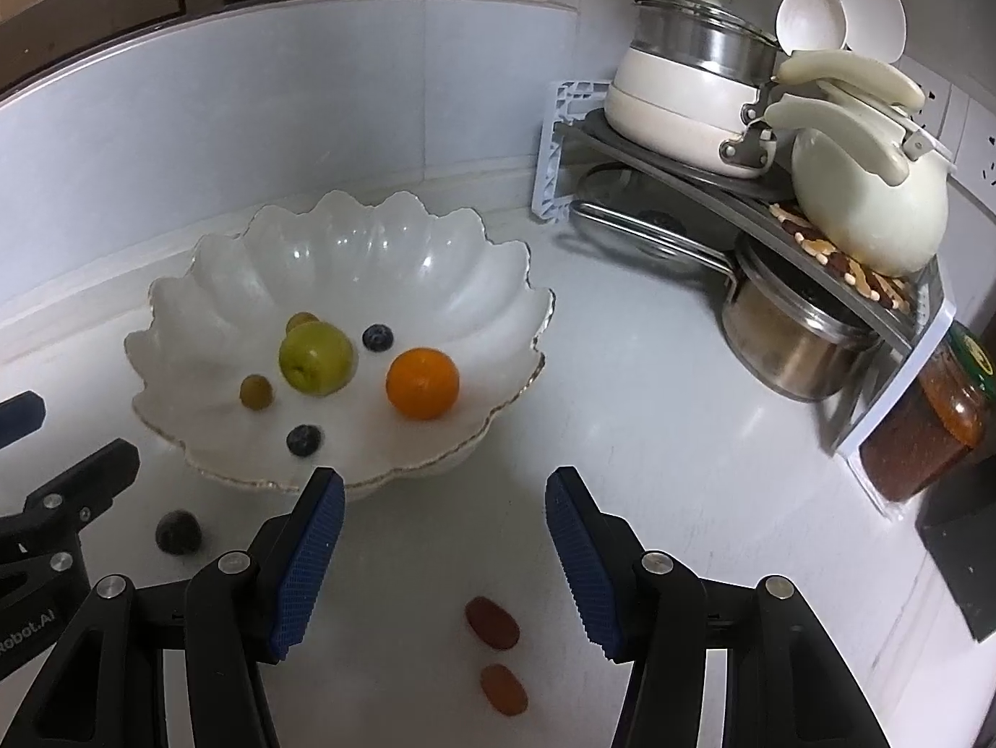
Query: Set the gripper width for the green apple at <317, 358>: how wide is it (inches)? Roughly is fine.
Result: 2in.
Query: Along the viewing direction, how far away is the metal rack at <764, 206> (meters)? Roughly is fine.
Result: 0.28m.
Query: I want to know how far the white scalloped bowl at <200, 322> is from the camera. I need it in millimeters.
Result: 307mm.
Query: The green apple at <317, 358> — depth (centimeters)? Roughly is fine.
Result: 27cm.
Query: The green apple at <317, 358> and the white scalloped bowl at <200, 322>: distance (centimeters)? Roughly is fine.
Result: 12cm.
